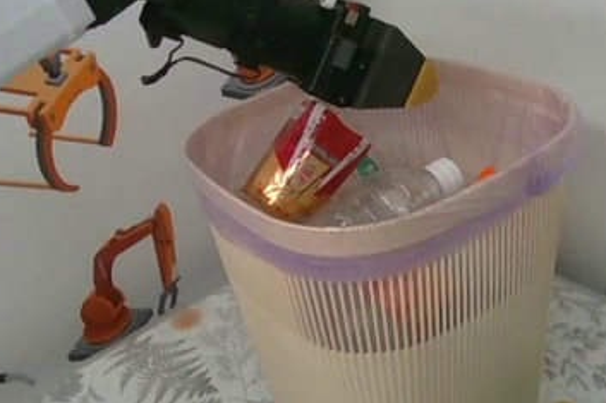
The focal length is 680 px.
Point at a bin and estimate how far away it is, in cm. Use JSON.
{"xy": [397, 331], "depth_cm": 42.1}
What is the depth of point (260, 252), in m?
0.440
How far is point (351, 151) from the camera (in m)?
0.507
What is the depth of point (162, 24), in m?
0.432
